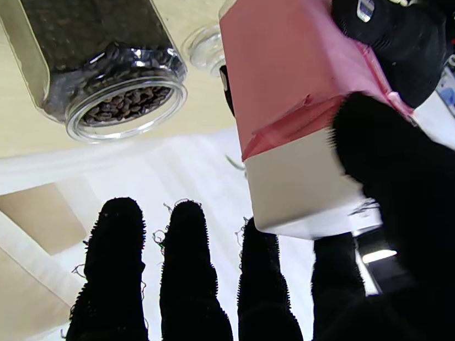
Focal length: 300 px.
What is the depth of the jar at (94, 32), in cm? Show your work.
True size ≈ 10.7 cm
Edge pixels: (18, 63), (155, 9)
Size in pixels = √((155 − 18)² + (63 − 9)²) = 147 px
Depth = focal length × true size ÷ size in pixels = 300 × 10.7 ÷ 147 = 21.8 cm
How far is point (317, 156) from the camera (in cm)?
10.2
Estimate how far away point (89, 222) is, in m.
0.515
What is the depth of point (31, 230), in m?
0.447
